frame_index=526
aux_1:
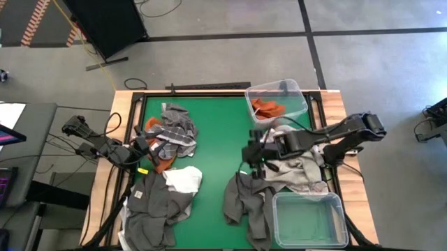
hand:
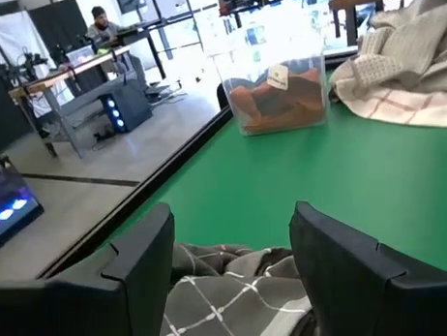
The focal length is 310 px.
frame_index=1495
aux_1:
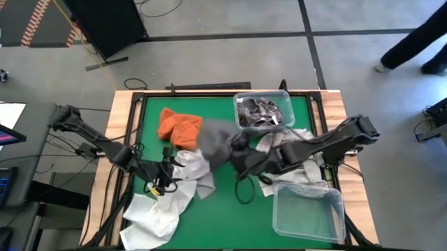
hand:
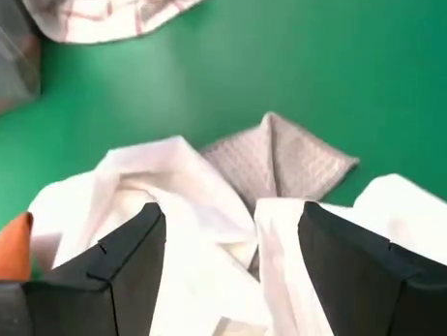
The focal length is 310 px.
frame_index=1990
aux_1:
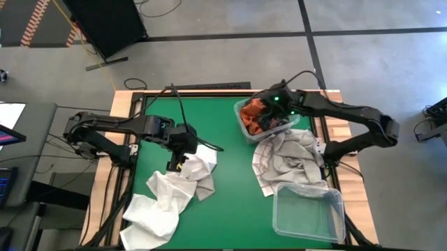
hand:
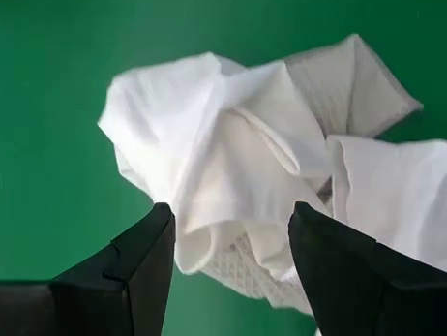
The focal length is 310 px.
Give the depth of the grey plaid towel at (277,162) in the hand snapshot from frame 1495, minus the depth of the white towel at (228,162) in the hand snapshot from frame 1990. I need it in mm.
36 millimetres
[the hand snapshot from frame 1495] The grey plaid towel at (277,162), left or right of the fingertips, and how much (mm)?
right: 48 millimetres
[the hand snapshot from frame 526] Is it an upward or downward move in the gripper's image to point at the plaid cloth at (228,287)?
down
